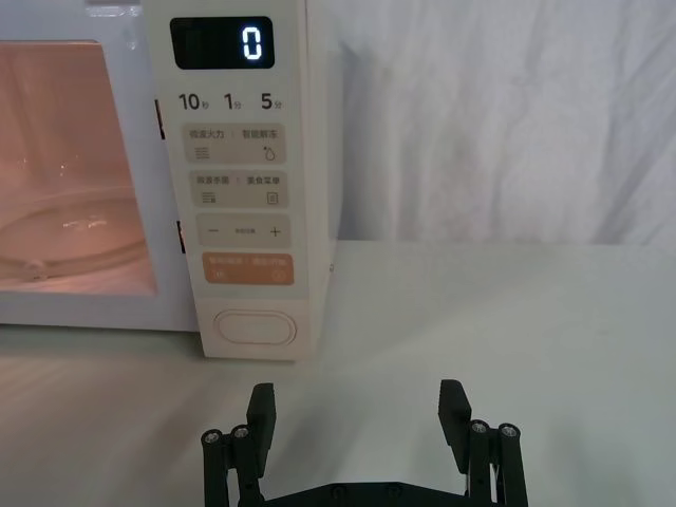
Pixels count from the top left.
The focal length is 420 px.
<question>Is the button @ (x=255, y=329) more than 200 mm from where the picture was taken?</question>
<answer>Yes.</answer>
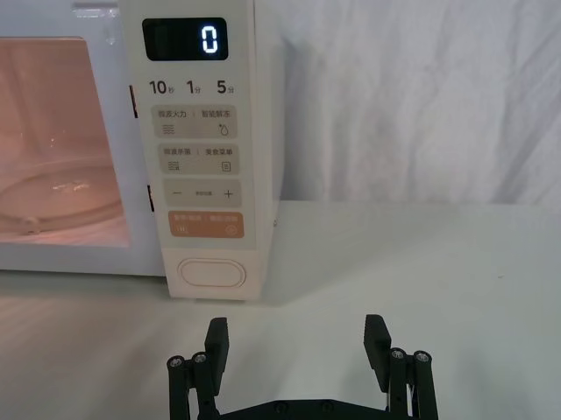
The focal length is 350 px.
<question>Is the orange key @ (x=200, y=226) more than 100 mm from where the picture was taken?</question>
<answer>Yes.</answer>
